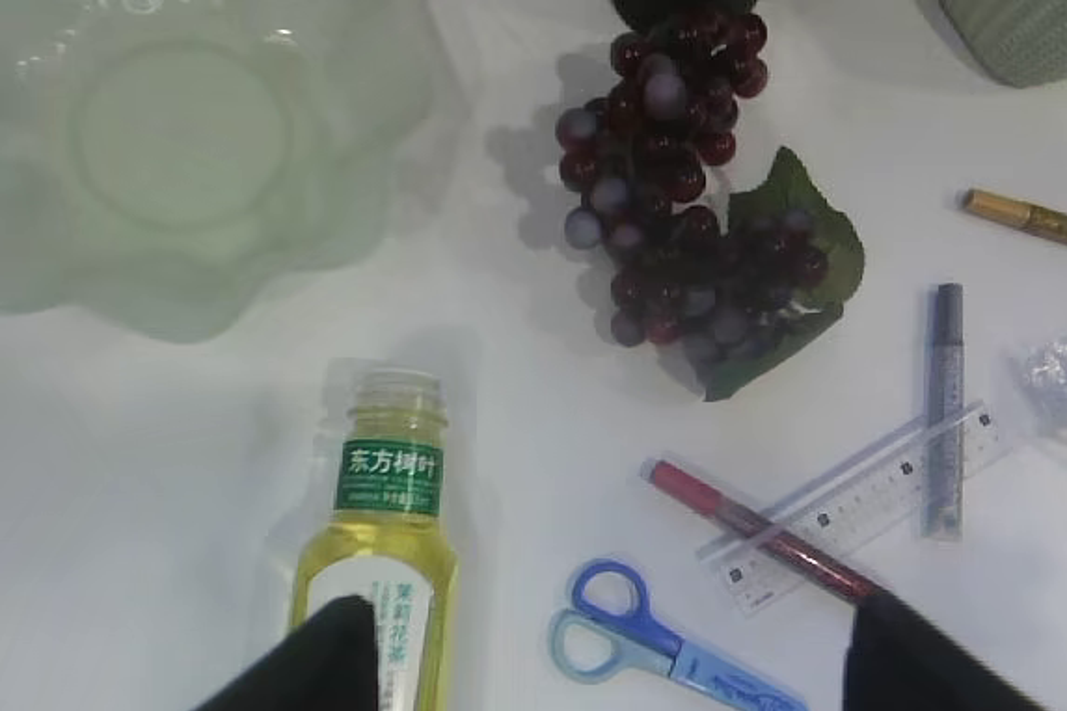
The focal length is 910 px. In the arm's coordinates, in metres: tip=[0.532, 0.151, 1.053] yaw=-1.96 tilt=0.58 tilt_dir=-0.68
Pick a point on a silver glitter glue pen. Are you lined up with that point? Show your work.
Silver glitter glue pen: pixel (945, 373)
Where the gripper would land: (480, 608)
Error right in the picture ≈ 0.224 m
Error up in the picture ≈ 0.117 m
Picture right, in the arm's axes = (cos(yaw), sin(yaw)) = (cos(-1.96), sin(-1.96)) = (-0.379, -0.925)
Picture up, in the arm's axes = (-sin(yaw), cos(yaw)) = (0.925, -0.379)
Move = error right * picture right + error up * picture up = 0.224 * (-0.379, -0.925) + 0.117 * (0.925, -0.379) = (0.023, -0.252) m
Target = tip + move = (0.532, 0.151) + (0.023, -0.252) = (0.555, -0.101) m
Length of the move = sqrt(0.023^2 + (-0.252)^2) = 0.253 m
Lined up (within 0.02 m)? 0.253 >= 0.02, so no
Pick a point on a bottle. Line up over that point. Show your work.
Bottle: pixel (382, 550)
Where the gripper would land: (480, 608)
Error right in the picture ≈ -0.040 m
Error up in the picture ≈ 0.022 m
Picture right, in the arm's axes = (cos(yaw), sin(yaw)) = (cos(-1.96), sin(-1.96)) = (-0.379, -0.925)
Picture up, in the arm's axes = (-sin(yaw), cos(yaw)) = (0.925, -0.379)
Move = error right * picture right + error up * picture up = -0.040 * (-0.379, -0.925) + 0.022 * (0.925, -0.379) = (0.036, 0.029) m
Target = tip + move = (0.532, 0.151) + (0.036, 0.029) = (0.568, 0.180) m
Length of the move = sqrt(0.036^2 + 0.029^2) = 0.046 m
Lined up before the move (within 0.02 m)? 0.046 >= 0.02, so no
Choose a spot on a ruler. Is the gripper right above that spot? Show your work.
Ruler: pixel (876, 488)
Where the gripper would land: (480, 608)
Error right in the picture ≈ 0.184 m
Error up in the picture ≈ 0.058 m
Picture right, in the arm's axes = (cos(yaw), sin(yaw)) = (cos(-1.96), sin(-1.96)) = (-0.379, -0.925)
Picture up, in the arm's axes = (-sin(yaw), cos(yaw)) = (0.925, -0.379)
Move = error right * picture right + error up * picture up = 0.184 * (-0.379, -0.925) + 0.058 * (0.925, -0.379) = (-0.016, -0.192) m
Target = tip + move = (0.532, 0.151) + (-0.016, -0.192) = (0.516, -0.041) m
Length of the move = sqrt((-0.016)^2 + (-0.192)^2) = 0.193 m
Lined up (within 0.02 m)? 0.193 >= 0.02, so no
